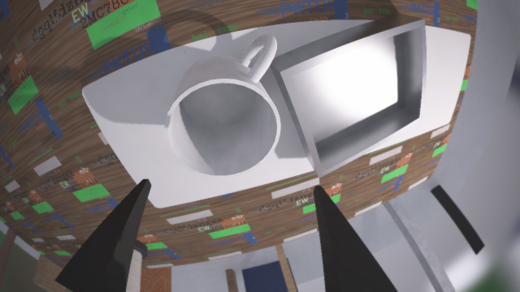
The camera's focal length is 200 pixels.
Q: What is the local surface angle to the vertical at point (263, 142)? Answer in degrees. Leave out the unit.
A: 0
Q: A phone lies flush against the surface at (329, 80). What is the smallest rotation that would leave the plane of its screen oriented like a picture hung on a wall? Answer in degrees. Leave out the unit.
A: 90
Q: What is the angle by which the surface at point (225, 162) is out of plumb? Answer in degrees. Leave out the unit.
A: 0
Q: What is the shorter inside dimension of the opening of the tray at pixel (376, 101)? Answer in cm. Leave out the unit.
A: 14.3
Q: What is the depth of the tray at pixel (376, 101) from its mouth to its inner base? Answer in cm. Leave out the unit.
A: 3.5
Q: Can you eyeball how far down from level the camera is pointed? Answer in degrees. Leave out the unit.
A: 51
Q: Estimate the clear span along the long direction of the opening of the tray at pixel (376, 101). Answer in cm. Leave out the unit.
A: 18.0
